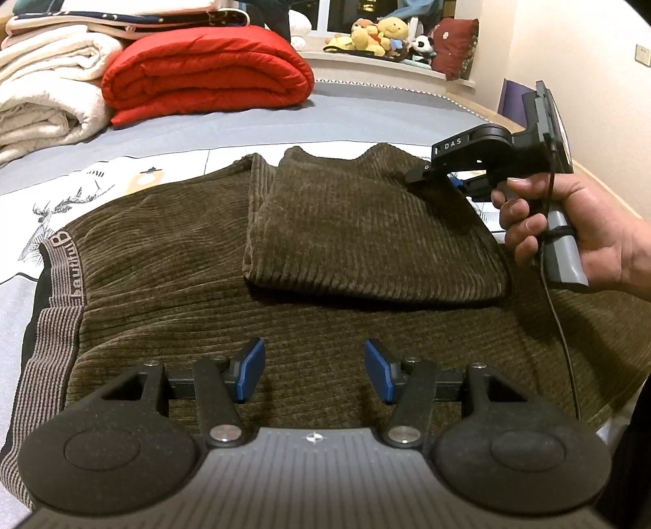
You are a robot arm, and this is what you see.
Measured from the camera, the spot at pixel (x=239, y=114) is 682 mm away.
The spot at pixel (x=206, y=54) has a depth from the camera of 562 mm.
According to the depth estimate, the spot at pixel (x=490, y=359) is 203 mm from the camera.
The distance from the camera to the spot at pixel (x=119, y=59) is 510 mm.
